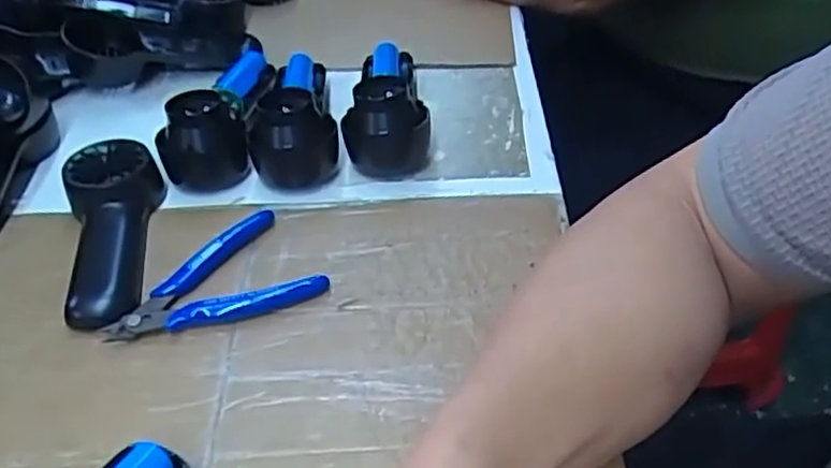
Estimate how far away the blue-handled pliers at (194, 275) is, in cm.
41.9
